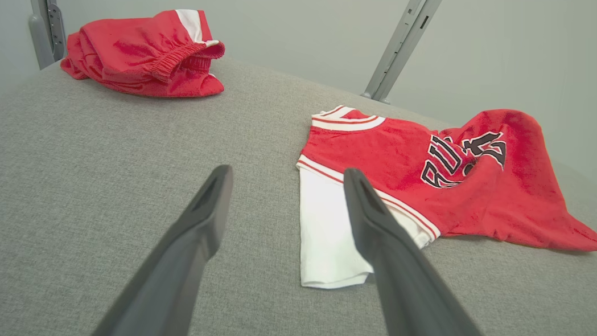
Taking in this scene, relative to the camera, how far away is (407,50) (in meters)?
0.843

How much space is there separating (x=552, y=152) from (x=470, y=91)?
1.385 feet

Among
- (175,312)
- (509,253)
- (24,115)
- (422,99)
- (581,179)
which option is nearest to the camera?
(175,312)

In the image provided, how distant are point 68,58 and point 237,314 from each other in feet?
1.207

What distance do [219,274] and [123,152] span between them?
0.148 metres

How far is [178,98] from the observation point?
1.095 ft

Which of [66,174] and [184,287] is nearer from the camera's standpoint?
[184,287]

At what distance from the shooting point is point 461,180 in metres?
0.365

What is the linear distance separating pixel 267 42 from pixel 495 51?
0.676m

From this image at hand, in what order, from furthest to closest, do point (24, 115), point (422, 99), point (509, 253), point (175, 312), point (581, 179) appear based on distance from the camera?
point (422, 99) → point (581, 179) → point (509, 253) → point (24, 115) → point (175, 312)

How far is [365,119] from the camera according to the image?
36.3 centimetres

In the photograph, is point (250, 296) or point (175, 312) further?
point (250, 296)

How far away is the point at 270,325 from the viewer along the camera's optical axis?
20.0 cm

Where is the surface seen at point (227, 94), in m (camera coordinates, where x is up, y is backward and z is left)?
(0.101, -0.374, 0.097)

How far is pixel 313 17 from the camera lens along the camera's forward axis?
30.75 inches

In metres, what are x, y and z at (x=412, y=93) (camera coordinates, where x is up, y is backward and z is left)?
(0.244, -0.927, -0.373)

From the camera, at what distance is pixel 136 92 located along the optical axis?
30.1cm

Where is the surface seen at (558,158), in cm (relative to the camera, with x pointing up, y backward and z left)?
(3.7, -104.2, -95.1)

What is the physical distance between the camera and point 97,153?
0.242 metres

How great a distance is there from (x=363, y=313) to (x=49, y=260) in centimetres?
23.4

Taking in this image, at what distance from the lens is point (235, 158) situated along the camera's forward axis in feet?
0.949

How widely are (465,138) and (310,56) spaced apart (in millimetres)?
575

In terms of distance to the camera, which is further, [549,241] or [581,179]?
[581,179]
